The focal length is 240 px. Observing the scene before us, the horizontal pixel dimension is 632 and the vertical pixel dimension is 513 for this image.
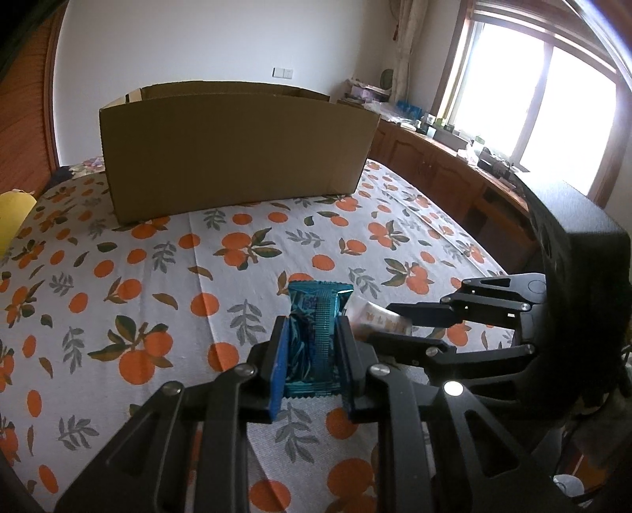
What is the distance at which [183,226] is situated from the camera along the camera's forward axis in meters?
0.21

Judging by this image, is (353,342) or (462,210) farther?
(462,210)

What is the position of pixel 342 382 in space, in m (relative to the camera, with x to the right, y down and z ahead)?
(0.011, 0.047, 0.086)

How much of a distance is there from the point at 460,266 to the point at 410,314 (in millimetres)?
162

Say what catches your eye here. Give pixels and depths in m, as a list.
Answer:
- white packet (379, 322): 0.161 m
- large open cardboard box (237, 150): 0.207 m
- blue snack packet (314, 336): 0.113 m
- orange-print cloth (158, 276): 0.163 m

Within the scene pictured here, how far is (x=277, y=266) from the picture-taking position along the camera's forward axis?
0.20 meters

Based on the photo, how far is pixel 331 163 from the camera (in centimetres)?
27.7

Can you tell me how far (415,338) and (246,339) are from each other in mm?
108

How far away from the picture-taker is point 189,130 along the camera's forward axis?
167mm

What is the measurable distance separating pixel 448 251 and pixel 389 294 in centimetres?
14.6

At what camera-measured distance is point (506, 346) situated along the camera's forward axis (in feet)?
0.61

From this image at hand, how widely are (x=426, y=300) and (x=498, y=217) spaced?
122.2 cm

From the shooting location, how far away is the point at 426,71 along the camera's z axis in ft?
4.60

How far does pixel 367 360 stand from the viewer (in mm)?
87

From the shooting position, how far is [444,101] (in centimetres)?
142.0

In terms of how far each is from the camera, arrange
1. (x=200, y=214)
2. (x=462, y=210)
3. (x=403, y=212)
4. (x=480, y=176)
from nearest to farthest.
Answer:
(x=200, y=214) < (x=403, y=212) < (x=480, y=176) < (x=462, y=210)

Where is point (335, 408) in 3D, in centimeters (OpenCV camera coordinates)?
(1.3, 8.8, 12.6)
